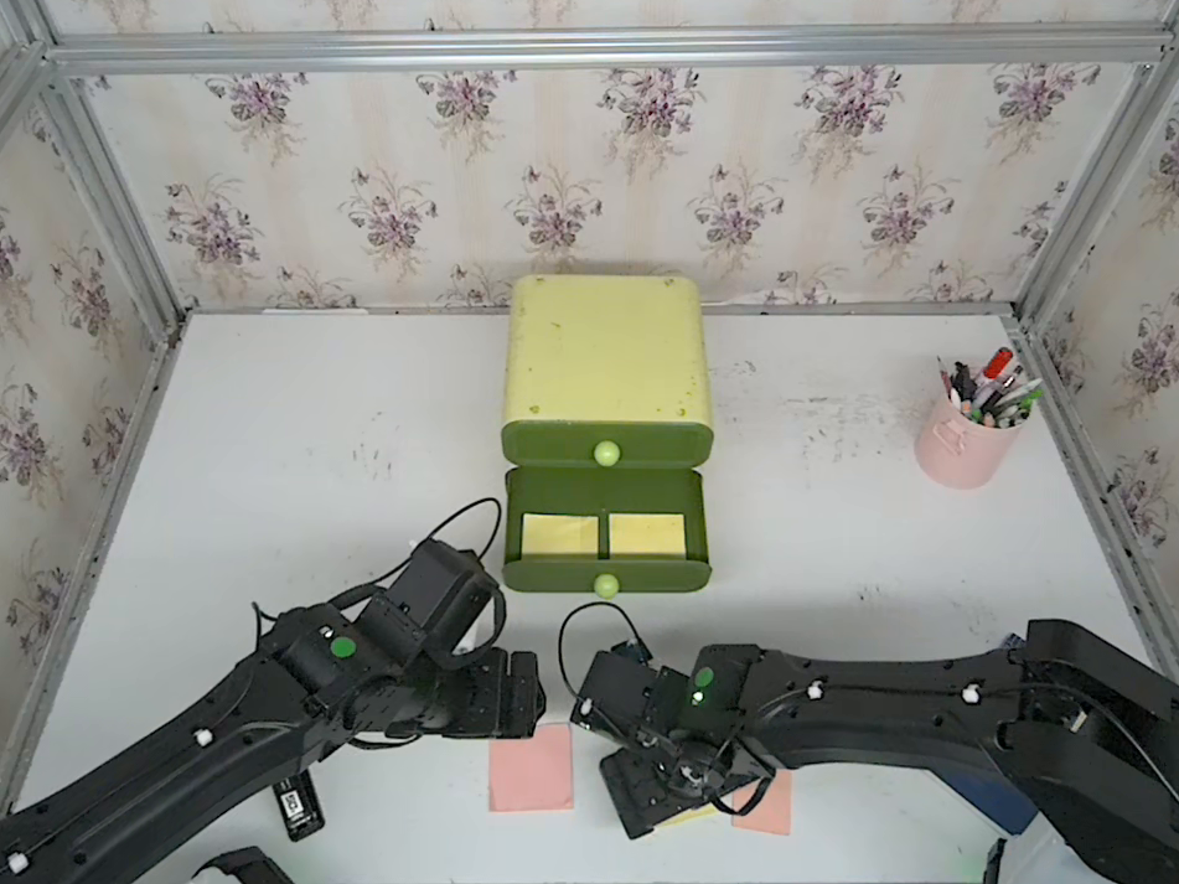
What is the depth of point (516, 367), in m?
0.88
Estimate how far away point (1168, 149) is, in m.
1.02
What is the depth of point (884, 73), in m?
1.03
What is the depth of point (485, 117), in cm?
105.9
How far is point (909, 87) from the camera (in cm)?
103.8
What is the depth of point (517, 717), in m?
0.70
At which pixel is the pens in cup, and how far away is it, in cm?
(998, 393), 101.5 cm
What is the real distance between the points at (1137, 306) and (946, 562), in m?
0.39
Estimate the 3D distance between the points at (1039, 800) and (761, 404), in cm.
71.3
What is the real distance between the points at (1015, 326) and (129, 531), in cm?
117.4
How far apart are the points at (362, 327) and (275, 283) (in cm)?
13.0
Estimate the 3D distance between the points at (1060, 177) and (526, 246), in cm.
67.3
